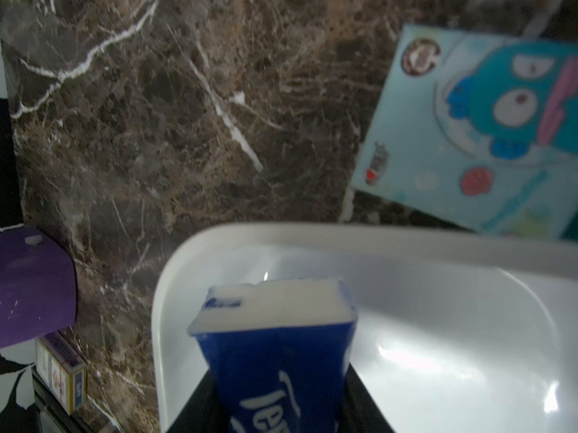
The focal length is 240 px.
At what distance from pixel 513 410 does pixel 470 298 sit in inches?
1.77

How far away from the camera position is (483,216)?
0.100 m

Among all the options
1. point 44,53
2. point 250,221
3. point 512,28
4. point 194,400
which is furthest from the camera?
point 44,53

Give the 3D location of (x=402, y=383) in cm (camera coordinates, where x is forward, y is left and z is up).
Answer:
(11.4, -5.2, -7.2)

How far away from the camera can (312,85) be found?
0.404 feet

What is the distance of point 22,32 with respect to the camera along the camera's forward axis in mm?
240

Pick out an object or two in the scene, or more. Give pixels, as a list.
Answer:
- blue tissue pack [272, 348]

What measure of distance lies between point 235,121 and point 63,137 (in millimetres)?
213

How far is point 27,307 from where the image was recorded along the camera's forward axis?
0.225m

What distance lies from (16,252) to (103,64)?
0.678 ft

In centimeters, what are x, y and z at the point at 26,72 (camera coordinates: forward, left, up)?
(24.8, 28.0, 14.4)

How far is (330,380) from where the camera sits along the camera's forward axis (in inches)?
2.62

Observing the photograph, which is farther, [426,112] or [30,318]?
[30,318]

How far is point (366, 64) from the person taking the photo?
112 mm

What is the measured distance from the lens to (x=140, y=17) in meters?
0.167

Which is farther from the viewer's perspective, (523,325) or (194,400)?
(523,325)

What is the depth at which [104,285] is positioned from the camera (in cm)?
23.4

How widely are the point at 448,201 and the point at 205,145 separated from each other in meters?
0.136
